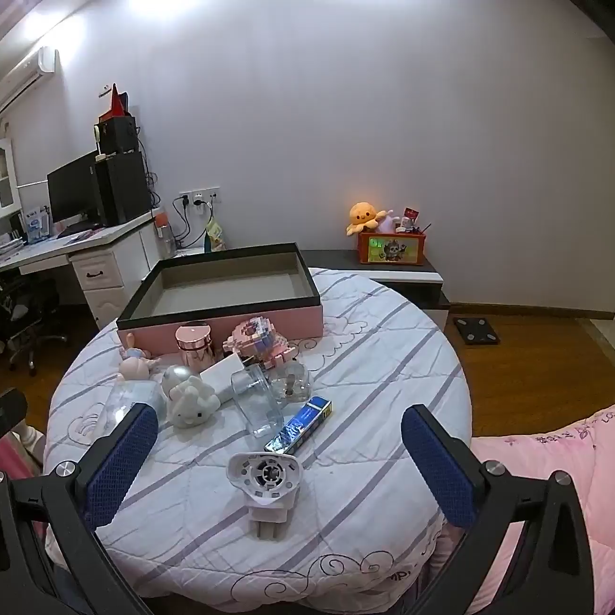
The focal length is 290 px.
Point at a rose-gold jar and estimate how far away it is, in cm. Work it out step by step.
Pixel: (192, 338)
Edge pixels: (180, 350), (211, 343)
Span in pixels = √((211 - 180)² + (350 - 343)²) = 32 px
Real span ≈ 3.8 cm
Depth = focal length · real span / span in pixels = 290 · 3.8 / 32 = 34.4 cm
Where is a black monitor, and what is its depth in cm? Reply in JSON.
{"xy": [71, 186], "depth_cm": 133.1}
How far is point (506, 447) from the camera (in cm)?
35.7
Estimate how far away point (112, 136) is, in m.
1.06
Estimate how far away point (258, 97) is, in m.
1.15
